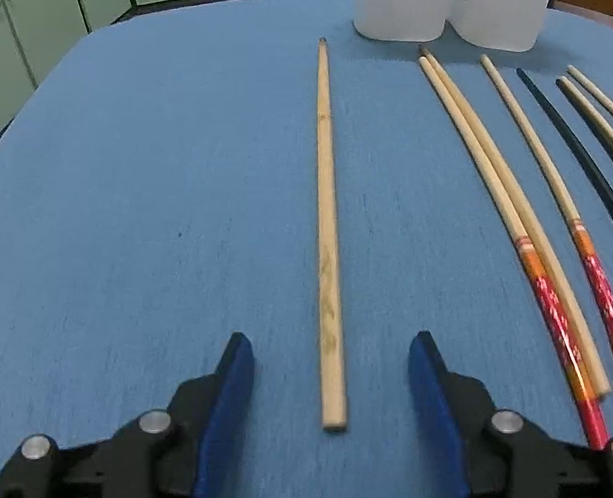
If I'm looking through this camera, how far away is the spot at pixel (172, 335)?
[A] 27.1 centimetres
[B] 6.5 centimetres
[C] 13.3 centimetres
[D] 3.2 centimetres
C
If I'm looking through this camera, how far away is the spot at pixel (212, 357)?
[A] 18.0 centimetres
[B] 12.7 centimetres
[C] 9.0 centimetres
B
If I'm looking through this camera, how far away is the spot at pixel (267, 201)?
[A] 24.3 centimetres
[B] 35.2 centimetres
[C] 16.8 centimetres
C
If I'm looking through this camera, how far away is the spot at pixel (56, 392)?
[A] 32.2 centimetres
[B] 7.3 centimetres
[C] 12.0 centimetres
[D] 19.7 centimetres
C
